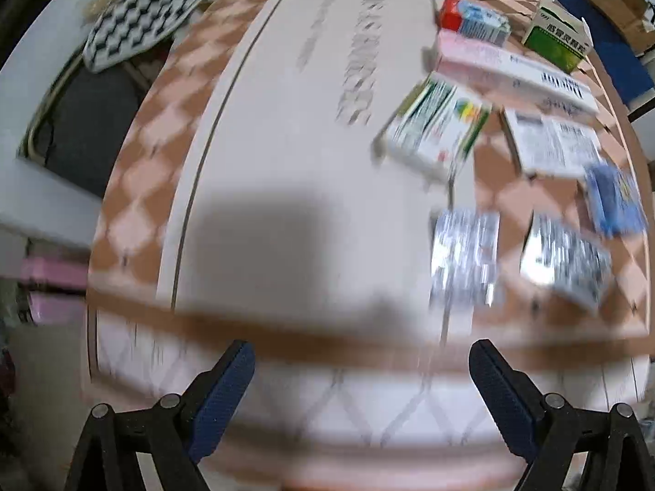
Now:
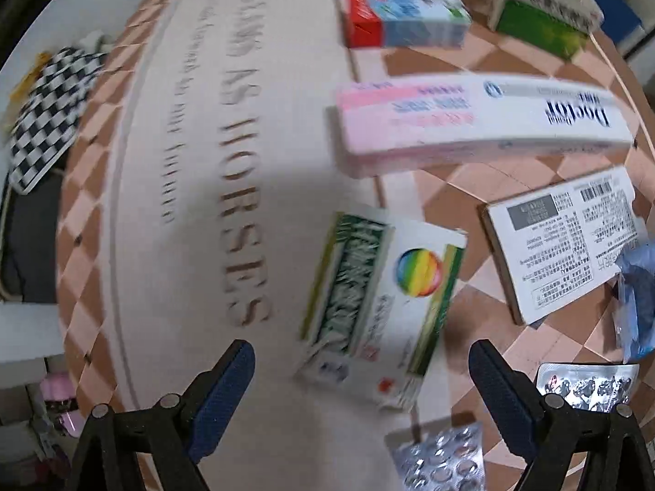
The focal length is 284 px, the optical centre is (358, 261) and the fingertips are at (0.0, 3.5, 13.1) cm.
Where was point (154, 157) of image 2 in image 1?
[295, 36]
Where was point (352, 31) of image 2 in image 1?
[441, 19]
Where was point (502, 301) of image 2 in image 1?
[508, 158]
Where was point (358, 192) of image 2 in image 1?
[439, 76]
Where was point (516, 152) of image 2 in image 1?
[523, 95]
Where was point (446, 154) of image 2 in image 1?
[485, 78]
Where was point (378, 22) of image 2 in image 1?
[459, 17]
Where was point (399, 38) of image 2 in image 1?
[468, 30]
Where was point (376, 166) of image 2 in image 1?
[450, 71]
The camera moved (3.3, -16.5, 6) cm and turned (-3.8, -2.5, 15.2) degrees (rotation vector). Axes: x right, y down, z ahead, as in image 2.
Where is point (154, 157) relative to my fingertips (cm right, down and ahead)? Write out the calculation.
Match in image 1: (295, 36)
Lens distortion: too large to triangulate
Depth by eye ≈ 16.9 cm
Right of the camera ≈ -16.1 cm
Down from the camera ≈ -8.2 cm
From the fingertips = (right, down, depth) - fingertips = (-16.1, -8.2, 16.9) - (0.0, 3.5, 13.1) = (-16.1, -11.7, 3.8) cm
Between the fingers? no
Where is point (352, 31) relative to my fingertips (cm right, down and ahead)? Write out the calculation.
Match in image 1: (441, 19)
Lens distortion: too large to triangulate
Depth by eye ≈ 14.8 cm
Right of the camera ≈ -0.4 cm
Down from the camera ≈ -16.0 cm
From the fingertips = (right, down, depth) - fingertips = (-0.4, -16.0, 14.8) - (0.0, 3.5, 13.1) = (-0.4, -19.5, 1.7) cm
Between the fingers? no
